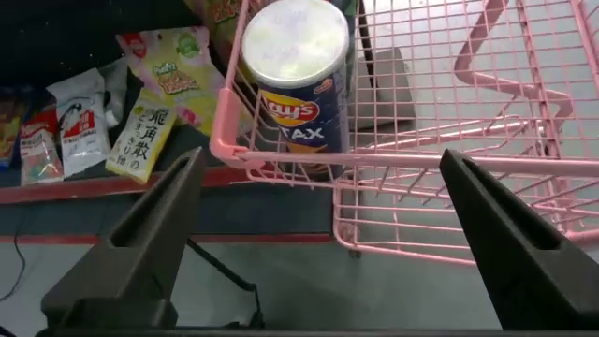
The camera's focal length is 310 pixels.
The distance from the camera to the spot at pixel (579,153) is 84.0 centimetres.
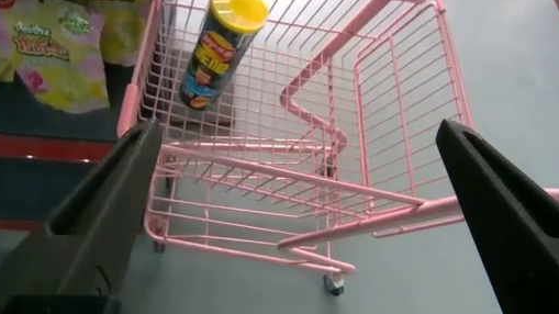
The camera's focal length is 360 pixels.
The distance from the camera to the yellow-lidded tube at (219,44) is 43.8 centimetres.
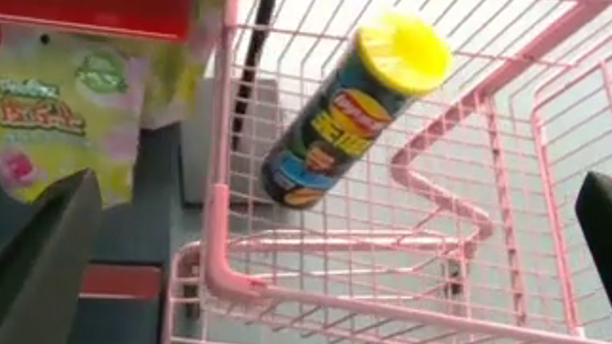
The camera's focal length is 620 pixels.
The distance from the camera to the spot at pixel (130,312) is 97.6 centimetres.
